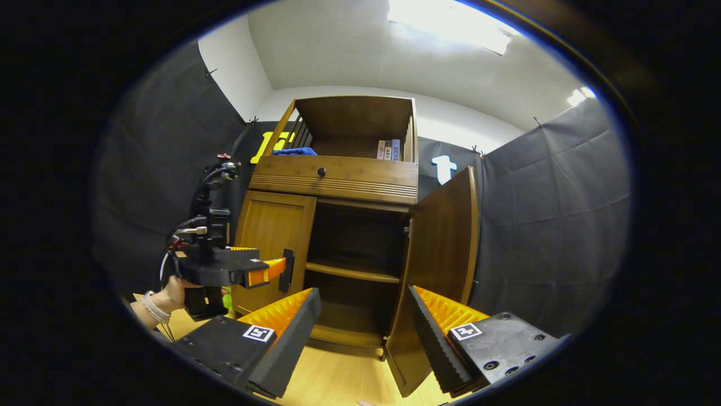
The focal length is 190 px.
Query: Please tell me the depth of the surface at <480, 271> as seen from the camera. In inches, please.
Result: 37in, roughly.
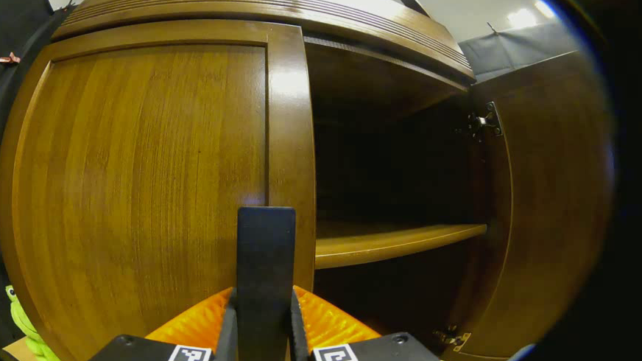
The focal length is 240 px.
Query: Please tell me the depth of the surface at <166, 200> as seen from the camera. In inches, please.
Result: 5in, roughly.
